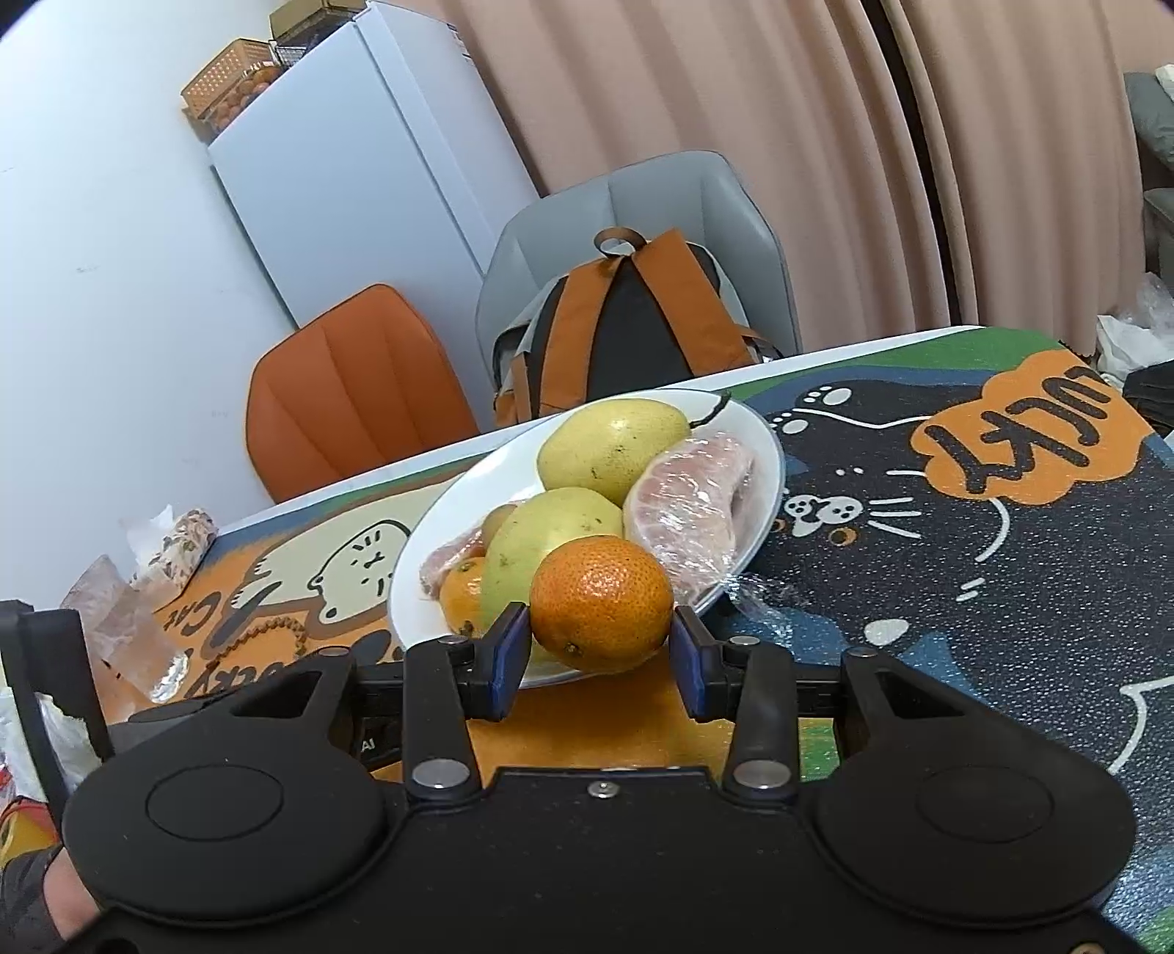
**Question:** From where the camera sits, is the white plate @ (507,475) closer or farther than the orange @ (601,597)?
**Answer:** farther

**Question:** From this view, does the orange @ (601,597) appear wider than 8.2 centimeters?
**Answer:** no

